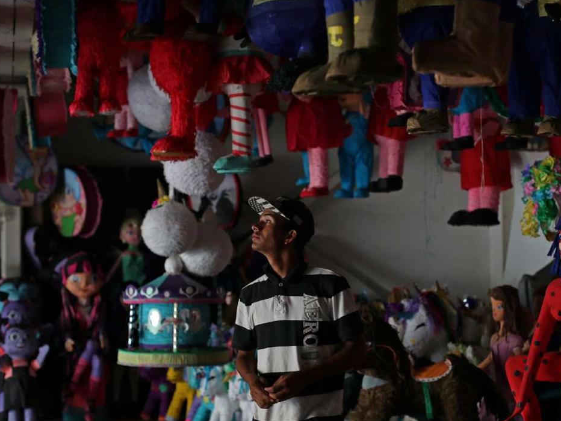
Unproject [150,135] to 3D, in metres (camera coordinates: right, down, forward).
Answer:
(-0.94, -0.54, 7.25)

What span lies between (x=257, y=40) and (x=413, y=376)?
1992 millimetres

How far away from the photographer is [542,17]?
3768mm

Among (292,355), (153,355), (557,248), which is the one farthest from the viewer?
(153,355)

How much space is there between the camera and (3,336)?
7.90 meters

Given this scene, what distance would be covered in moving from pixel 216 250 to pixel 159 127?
3.42 ft

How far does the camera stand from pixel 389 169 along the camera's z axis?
22.5 ft

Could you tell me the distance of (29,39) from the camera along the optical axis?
553cm

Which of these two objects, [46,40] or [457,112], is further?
[457,112]

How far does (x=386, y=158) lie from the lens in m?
6.89

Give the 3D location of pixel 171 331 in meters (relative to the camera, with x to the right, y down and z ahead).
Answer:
(-0.63, 0.70, 5.78)

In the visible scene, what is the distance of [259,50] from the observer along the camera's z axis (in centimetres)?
520

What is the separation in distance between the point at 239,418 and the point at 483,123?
2.85 m

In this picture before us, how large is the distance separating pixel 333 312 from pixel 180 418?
5422 millimetres

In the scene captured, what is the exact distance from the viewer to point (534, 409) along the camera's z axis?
397 cm

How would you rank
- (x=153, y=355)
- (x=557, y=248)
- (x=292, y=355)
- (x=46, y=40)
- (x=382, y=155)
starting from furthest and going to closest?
1. (x=382, y=155)
2. (x=153, y=355)
3. (x=46, y=40)
4. (x=557, y=248)
5. (x=292, y=355)

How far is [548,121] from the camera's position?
3.85 metres

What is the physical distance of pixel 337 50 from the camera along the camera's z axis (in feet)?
8.57

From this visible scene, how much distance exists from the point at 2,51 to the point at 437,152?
4.47m

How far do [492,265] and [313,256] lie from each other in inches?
65.8

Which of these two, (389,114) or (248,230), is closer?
(389,114)

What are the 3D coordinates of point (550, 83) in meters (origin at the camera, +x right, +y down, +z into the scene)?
(1.06, -0.50, 3.86)

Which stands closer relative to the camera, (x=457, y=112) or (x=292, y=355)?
(x=292, y=355)
